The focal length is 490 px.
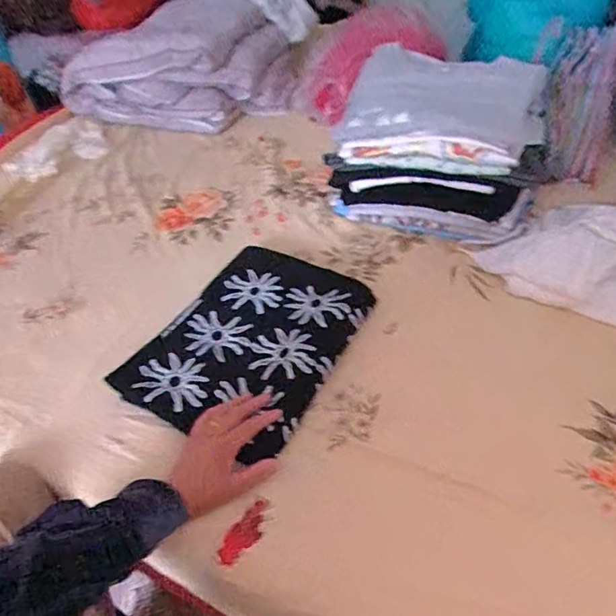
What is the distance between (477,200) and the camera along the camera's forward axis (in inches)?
31.21

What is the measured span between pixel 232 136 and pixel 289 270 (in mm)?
649

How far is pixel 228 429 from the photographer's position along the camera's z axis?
0.56 metres

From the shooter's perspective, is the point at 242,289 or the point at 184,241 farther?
the point at 184,241

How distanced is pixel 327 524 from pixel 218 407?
18.5 cm

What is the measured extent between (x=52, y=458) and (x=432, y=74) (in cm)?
85.9

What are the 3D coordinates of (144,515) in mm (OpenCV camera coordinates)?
(-153, 195, 461)

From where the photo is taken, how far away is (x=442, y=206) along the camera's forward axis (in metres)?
0.83

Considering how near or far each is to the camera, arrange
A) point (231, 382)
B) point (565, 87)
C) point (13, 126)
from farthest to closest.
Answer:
point (13, 126), point (565, 87), point (231, 382)

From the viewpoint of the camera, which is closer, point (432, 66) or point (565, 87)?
point (432, 66)

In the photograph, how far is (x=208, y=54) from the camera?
4.121ft

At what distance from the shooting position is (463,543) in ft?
1.57

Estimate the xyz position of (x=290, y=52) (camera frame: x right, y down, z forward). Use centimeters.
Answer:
(-5.4, -81.0, 155.8)

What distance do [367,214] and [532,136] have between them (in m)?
0.29

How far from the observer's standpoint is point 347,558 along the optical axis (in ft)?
1.58

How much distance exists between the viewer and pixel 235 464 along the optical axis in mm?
537

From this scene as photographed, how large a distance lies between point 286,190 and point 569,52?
2.158 ft

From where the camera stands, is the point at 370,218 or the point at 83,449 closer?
the point at 83,449

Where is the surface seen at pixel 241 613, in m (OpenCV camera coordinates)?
(-0.065, 0.299, 0.480)

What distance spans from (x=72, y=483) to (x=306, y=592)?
0.30 m

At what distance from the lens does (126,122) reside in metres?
1.36

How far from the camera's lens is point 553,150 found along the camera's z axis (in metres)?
0.95

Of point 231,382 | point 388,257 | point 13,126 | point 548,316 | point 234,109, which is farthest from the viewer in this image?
point 13,126
